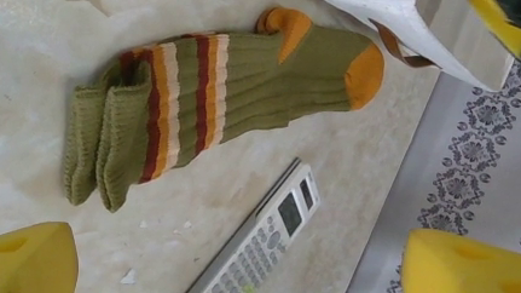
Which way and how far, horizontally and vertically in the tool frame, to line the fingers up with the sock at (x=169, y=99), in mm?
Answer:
Move 44 mm left and 73 mm down.
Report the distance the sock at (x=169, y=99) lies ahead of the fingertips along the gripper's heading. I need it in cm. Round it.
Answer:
19 cm from the fingertips.
